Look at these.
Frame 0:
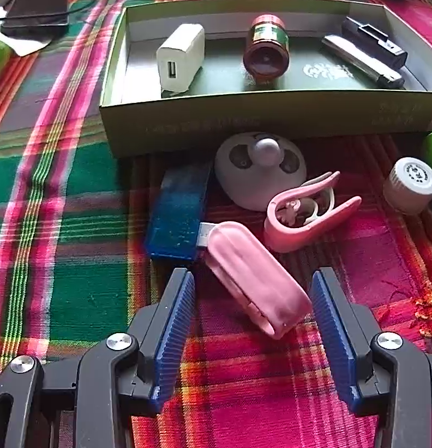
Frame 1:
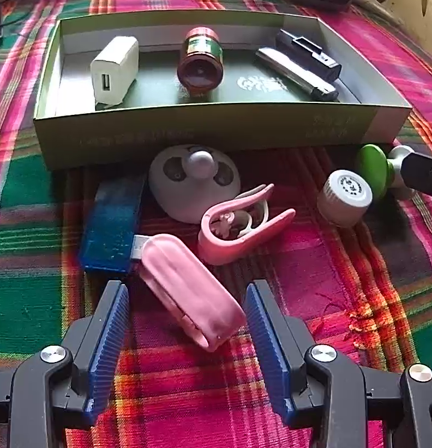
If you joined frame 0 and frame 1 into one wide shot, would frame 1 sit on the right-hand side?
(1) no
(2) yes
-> 2
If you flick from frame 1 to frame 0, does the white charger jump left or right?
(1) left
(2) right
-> 2
